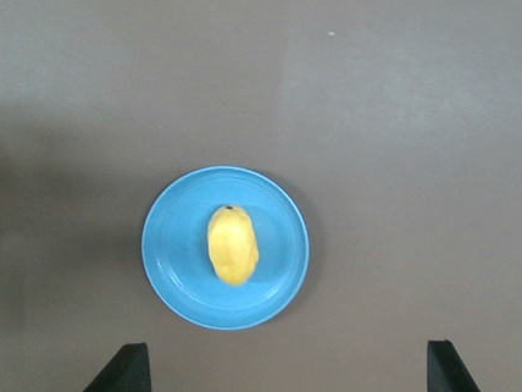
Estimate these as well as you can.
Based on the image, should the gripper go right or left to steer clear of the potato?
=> right
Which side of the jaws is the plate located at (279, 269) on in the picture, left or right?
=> left
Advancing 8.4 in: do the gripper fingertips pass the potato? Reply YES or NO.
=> NO
